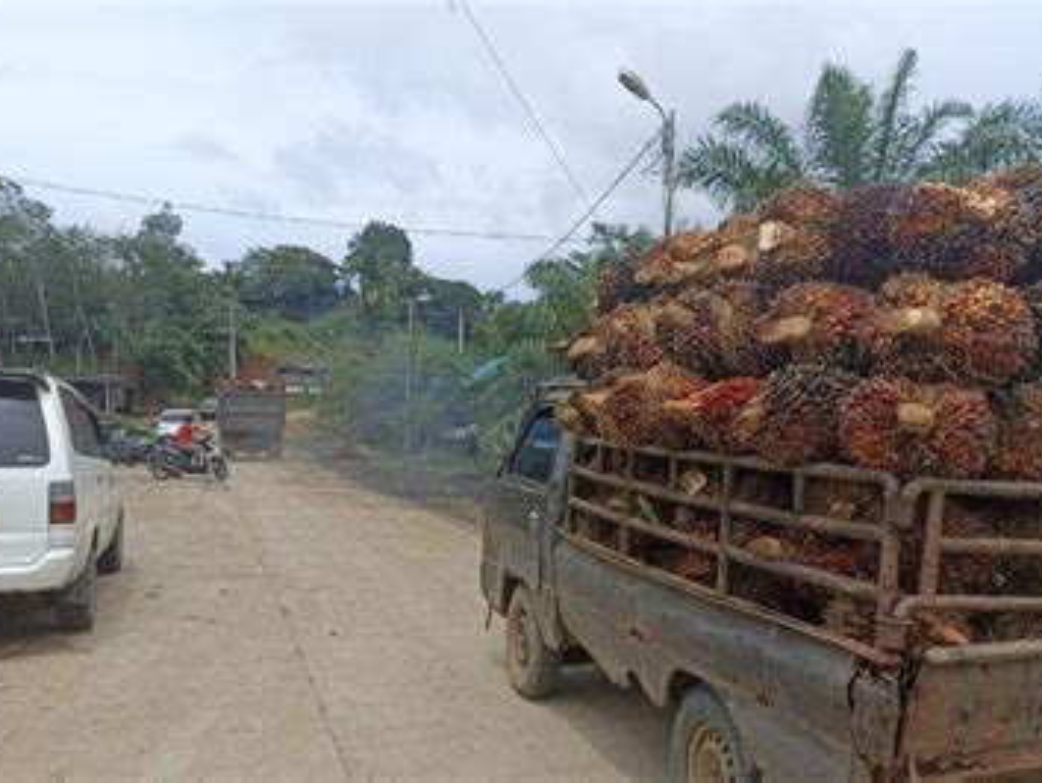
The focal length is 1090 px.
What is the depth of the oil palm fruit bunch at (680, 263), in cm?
494.1
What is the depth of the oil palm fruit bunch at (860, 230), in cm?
384.6
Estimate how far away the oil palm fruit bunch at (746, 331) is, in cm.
408.6
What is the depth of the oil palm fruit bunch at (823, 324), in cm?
358.0
